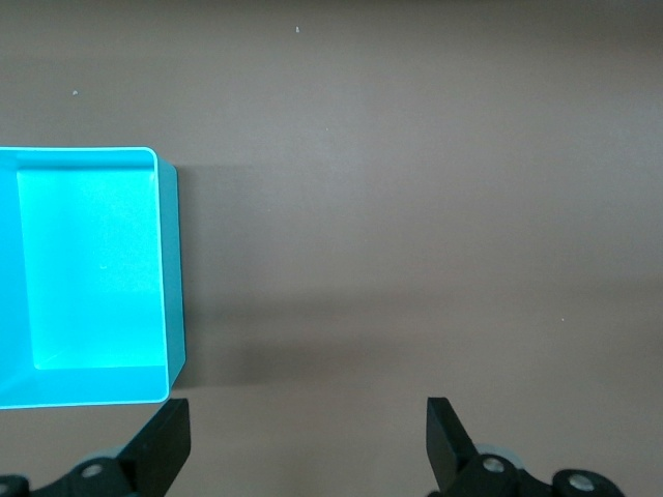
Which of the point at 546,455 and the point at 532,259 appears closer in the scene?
the point at 532,259

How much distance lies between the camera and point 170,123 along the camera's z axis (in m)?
0.569

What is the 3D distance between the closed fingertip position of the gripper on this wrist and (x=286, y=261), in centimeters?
44.5

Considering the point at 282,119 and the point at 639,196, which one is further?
the point at 639,196

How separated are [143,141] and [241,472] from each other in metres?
0.530

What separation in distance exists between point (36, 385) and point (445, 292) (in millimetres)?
601

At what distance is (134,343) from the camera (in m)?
0.602

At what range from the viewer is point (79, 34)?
0.548 m

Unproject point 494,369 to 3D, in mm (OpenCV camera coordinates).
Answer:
(257, 187, 643)

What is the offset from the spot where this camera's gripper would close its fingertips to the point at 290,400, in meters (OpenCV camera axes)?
(-0.059, 0.168, 0.463)

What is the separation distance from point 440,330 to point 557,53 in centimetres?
45.3

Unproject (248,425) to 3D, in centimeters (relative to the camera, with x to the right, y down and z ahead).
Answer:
(-13.6, 27.0, 62.8)

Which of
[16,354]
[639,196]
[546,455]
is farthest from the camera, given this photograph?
[546,455]

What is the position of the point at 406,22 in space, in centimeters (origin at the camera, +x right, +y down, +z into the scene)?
(10.3, -33.2, 57.4)

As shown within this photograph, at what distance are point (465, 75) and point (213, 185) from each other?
0.403 m

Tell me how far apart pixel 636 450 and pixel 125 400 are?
811 millimetres

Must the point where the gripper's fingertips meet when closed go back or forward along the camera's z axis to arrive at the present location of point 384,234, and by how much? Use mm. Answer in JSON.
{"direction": "forward", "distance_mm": 442}

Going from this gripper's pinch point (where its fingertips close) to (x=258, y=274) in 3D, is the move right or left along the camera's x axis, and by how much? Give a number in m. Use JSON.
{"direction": "left", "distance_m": 0.104}

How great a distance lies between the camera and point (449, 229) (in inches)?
24.09

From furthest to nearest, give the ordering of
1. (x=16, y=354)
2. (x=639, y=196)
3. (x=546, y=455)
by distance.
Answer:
(x=546, y=455)
(x=639, y=196)
(x=16, y=354)

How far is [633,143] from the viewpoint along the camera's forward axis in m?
0.615

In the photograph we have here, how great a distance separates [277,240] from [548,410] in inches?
20.59

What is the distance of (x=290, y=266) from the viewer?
1.979 feet

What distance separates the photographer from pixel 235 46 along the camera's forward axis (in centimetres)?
56.2

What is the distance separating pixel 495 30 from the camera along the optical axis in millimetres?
583

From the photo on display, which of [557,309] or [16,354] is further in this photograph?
[557,309]

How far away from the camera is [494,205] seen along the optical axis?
612 mm
